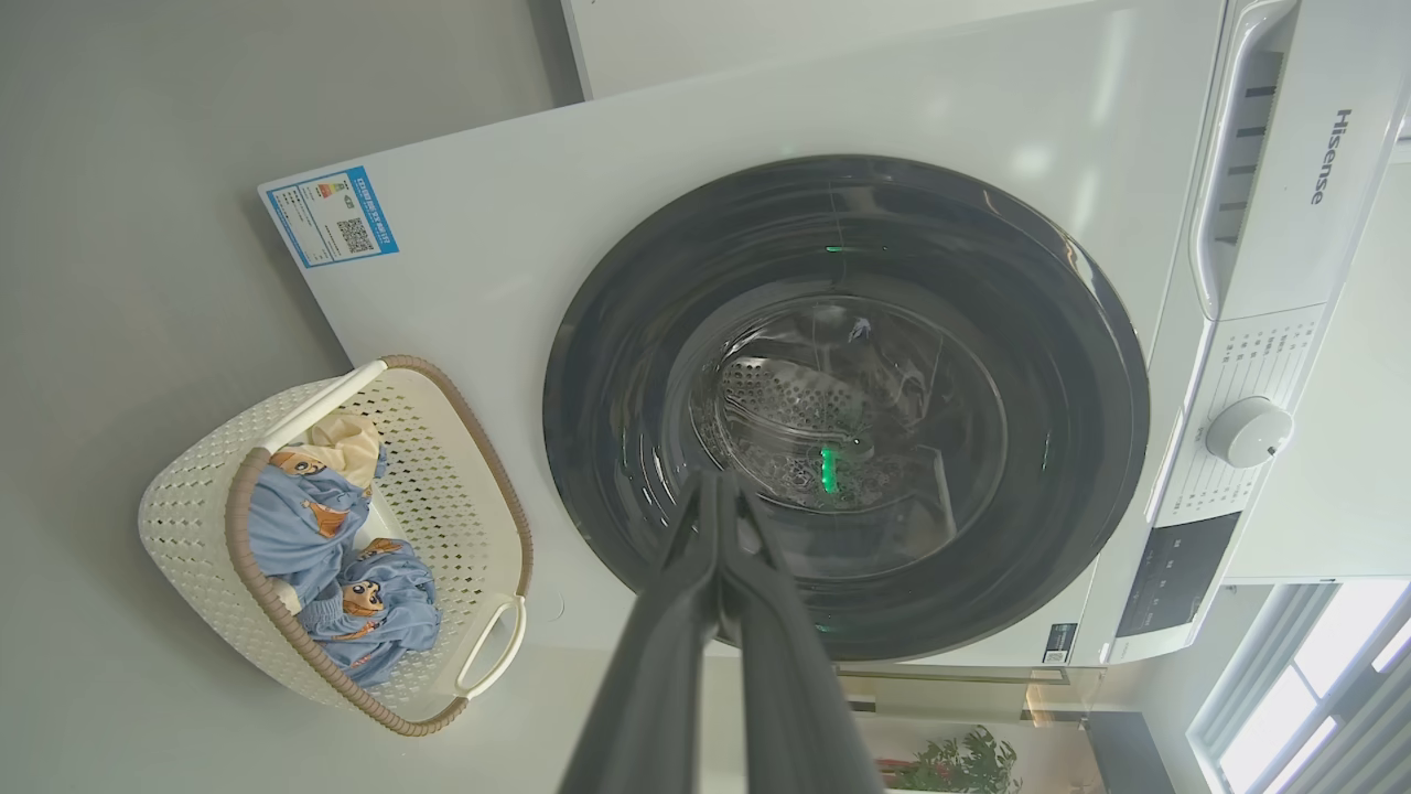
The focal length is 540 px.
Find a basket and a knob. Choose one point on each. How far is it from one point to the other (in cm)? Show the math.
Basket: at (443, 494), depth ~ 57.4 cm
Knob: at (1251, 428), depth ~ 38.6 cm
Gap in the image plane ~ 68.5 cm
Depth gap = 57.4 - 38.6 = 18.8 cm
Distance = sqrt(gap in the image plane**2 + depth gap**2) = sqrt(68.5**2 + 18.8**2) = 71.0 cm
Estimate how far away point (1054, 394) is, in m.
0.399
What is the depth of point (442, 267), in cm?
45.4
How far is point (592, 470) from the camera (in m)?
0.505
